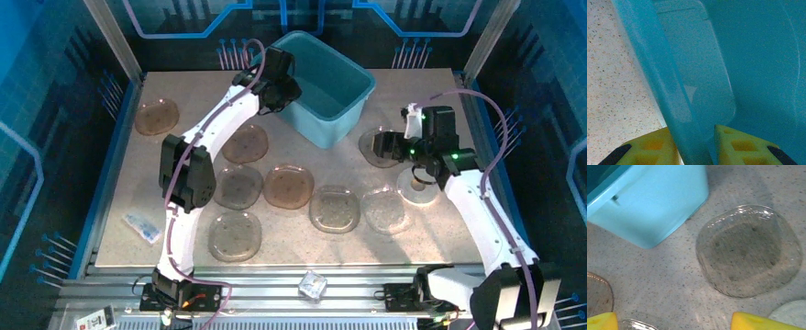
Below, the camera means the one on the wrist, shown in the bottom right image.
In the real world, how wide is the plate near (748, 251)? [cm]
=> 16
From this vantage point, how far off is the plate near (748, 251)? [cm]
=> 28
